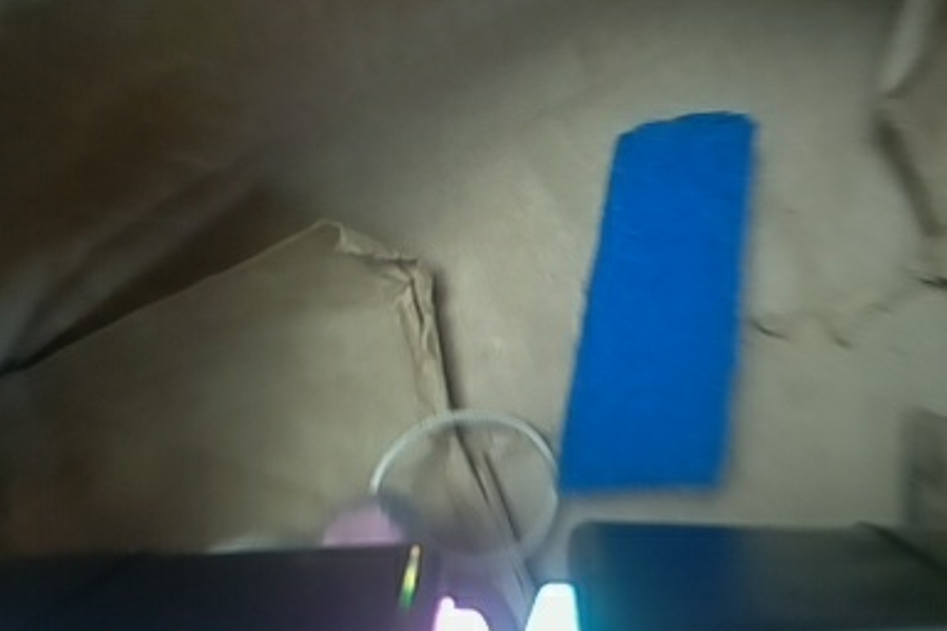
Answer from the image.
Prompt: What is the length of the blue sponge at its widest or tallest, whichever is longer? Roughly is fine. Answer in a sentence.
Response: At its longest, the blue sponge measures roughly 75 millimeters.

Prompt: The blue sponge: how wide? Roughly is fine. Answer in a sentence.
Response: The real-world width of the blue sponge is close to 29 millimeters.

